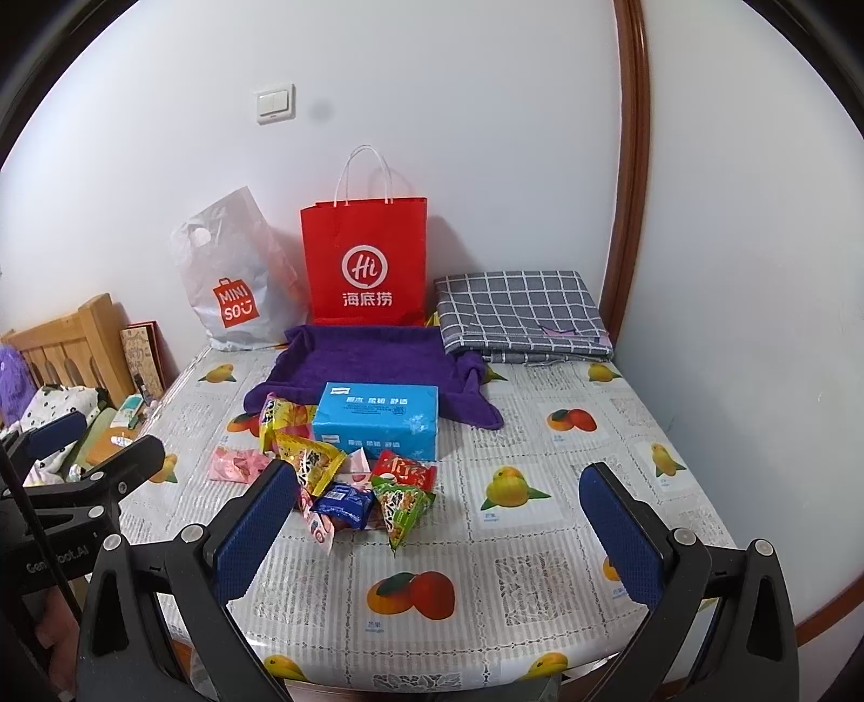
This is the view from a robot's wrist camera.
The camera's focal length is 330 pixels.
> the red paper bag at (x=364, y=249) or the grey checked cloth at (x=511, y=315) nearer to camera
the red paper bag
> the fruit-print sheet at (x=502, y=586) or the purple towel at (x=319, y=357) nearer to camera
the fruit-print sheet
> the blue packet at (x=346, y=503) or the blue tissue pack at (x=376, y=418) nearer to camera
the blue packet
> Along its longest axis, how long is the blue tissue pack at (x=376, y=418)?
151 millimeters
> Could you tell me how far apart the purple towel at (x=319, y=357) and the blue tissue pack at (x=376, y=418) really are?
269 millimeters
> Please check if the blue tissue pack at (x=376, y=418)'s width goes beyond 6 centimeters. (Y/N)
Y
